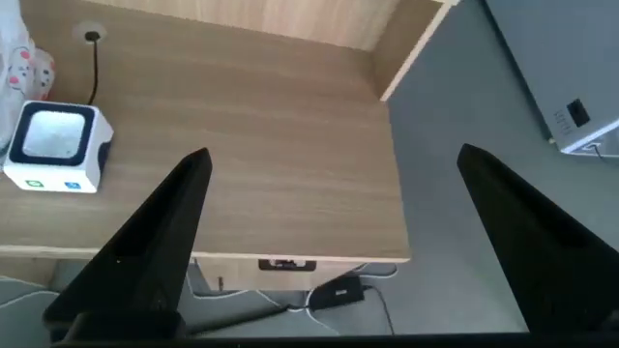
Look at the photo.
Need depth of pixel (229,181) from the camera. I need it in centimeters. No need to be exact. About 51 centimeters from the camera.
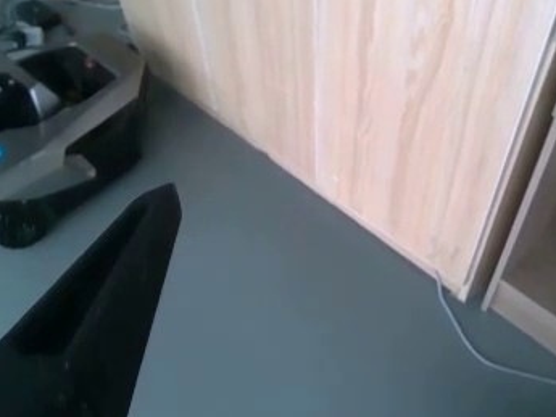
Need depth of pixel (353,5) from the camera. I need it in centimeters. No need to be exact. About 88 centimeters from the camera.
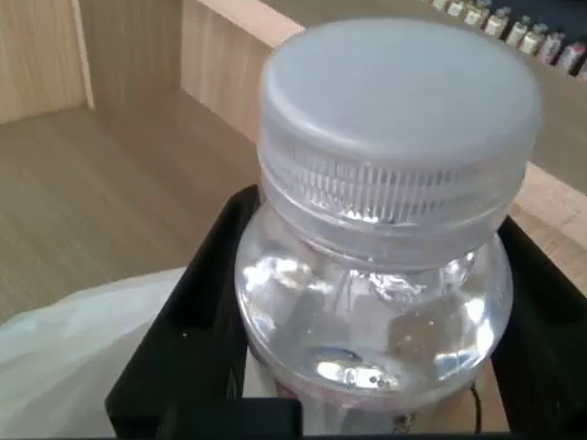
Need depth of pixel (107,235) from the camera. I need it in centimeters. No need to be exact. About 42 centimeters from the camera.
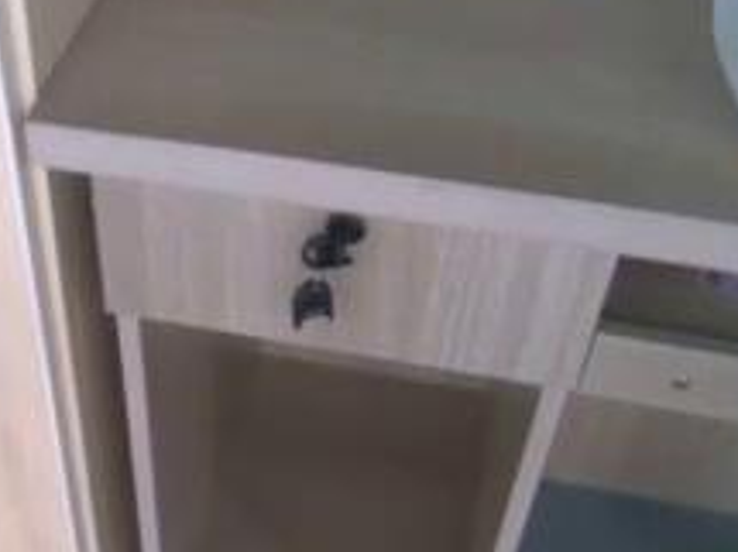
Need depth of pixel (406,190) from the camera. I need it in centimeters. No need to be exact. About 58 centimeters from the camera.
